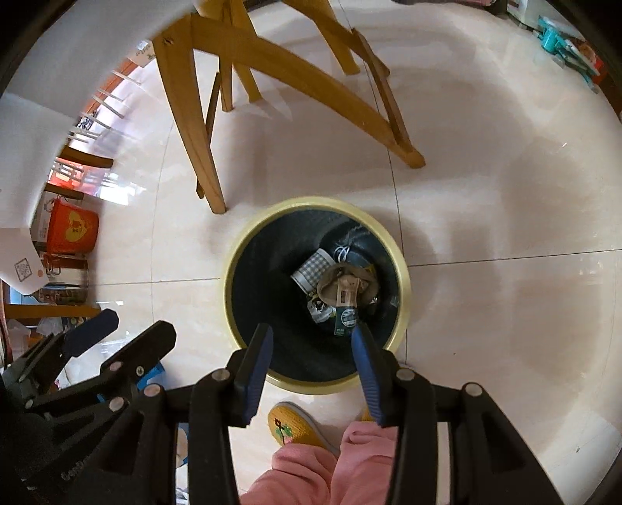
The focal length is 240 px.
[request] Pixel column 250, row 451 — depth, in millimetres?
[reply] 535 millimetres from the camera.
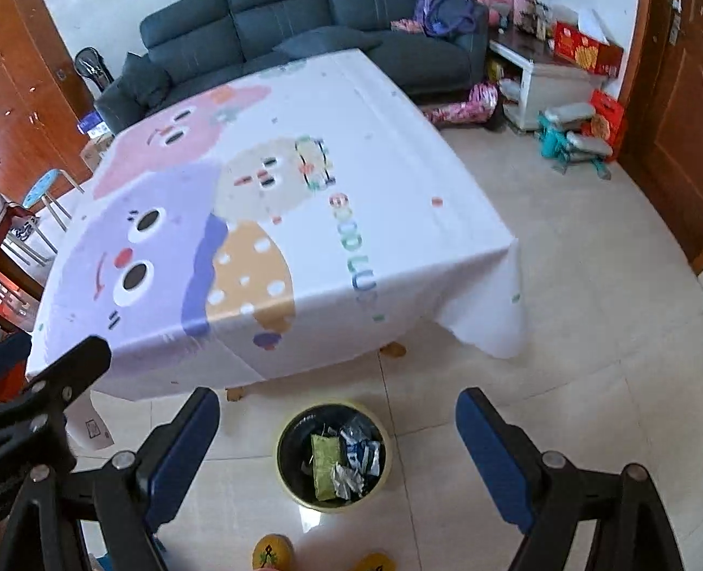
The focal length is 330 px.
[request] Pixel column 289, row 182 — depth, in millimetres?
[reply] 381 millimetres from the camera.
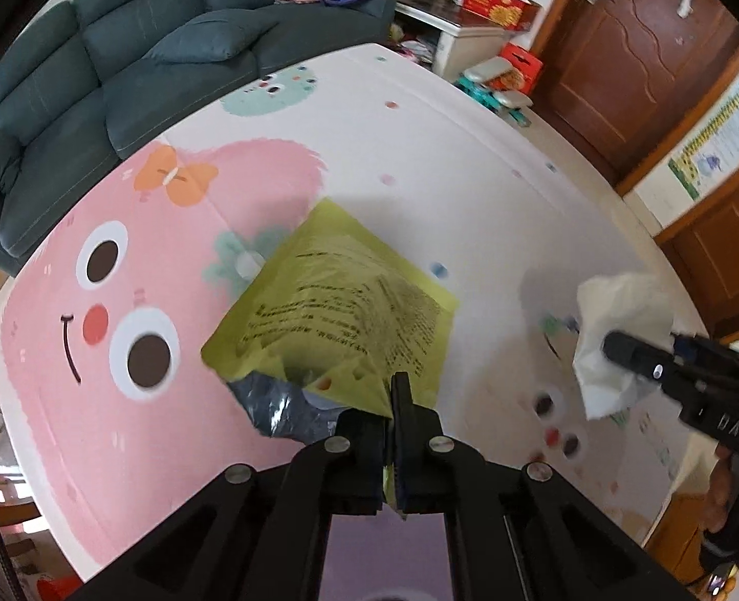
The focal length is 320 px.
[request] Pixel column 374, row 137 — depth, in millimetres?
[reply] 270 millimetres from the camera.
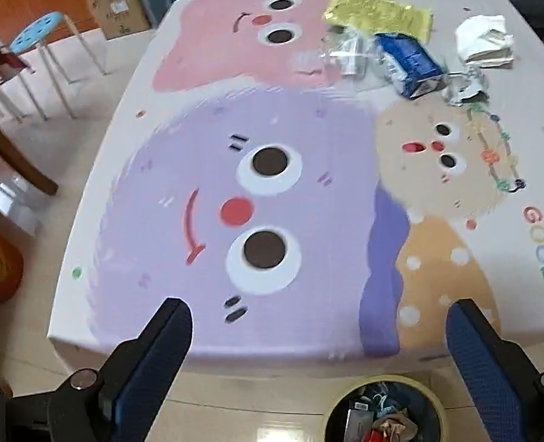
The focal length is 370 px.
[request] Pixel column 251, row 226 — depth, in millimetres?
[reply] 345 millimetres from the camera.
